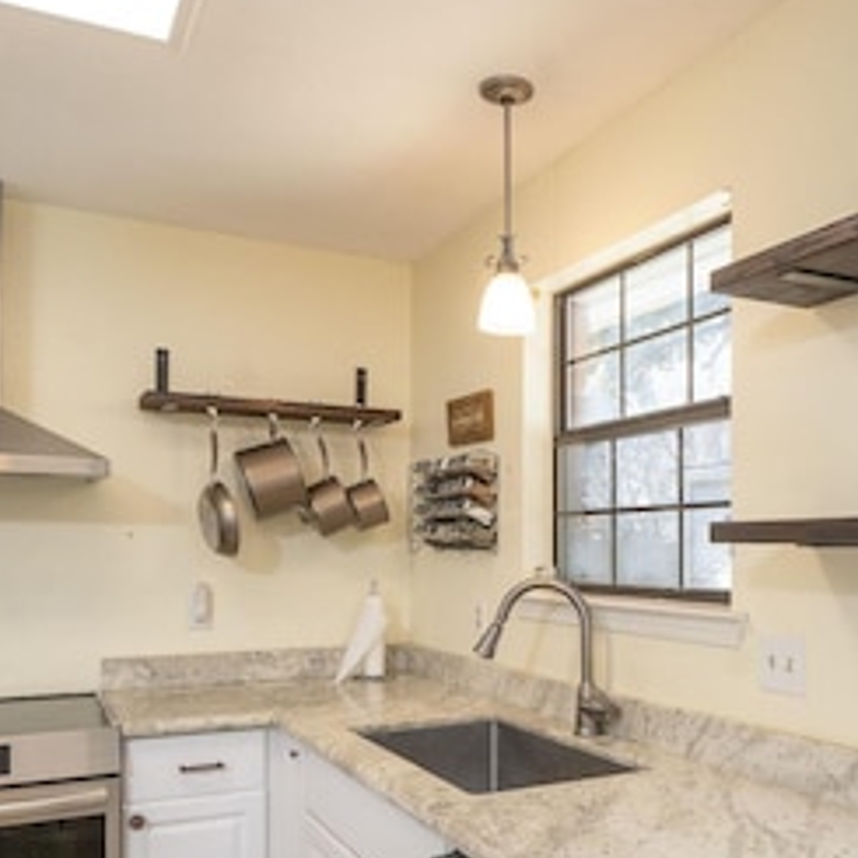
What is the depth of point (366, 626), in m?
3.027
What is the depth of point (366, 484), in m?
3.166
